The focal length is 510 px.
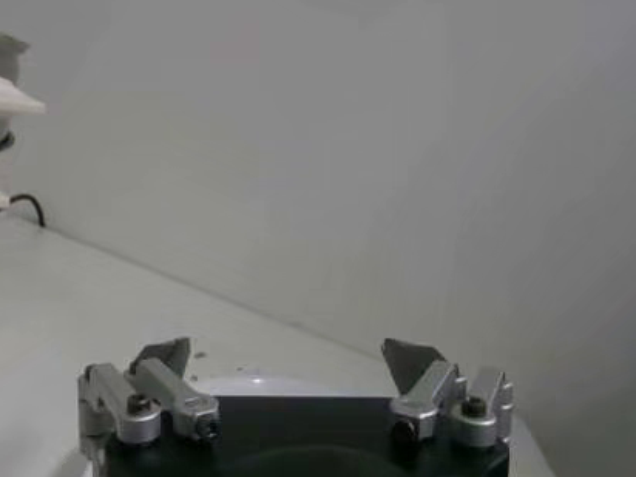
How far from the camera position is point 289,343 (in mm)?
541

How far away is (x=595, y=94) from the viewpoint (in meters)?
0.499

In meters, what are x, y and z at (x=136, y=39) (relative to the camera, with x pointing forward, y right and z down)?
(0.568, -0.213, -0.234)

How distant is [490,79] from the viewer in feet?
1.676

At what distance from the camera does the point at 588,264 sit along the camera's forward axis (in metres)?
0.527

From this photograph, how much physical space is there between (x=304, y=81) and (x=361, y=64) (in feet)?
0.205

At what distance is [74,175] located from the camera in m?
0.603

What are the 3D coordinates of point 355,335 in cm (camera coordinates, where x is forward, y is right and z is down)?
(57.7, 4.0, 10.9)

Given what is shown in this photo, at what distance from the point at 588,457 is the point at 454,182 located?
0.321 metres

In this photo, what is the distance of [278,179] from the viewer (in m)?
0.564

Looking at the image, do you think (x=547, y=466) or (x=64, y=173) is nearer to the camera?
(x=547, y=466)

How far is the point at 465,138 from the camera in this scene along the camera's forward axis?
524 mm

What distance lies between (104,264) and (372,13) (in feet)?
1.338

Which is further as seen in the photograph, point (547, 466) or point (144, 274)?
point (144, 274)

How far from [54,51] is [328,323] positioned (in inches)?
18.28

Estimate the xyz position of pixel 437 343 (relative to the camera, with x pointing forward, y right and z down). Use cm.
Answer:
(56.4, 12.7, 11.3)

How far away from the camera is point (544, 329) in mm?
545

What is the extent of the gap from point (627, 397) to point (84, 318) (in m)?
0.539

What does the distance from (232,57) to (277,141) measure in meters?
0.107

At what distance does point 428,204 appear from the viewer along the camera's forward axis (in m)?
0.541
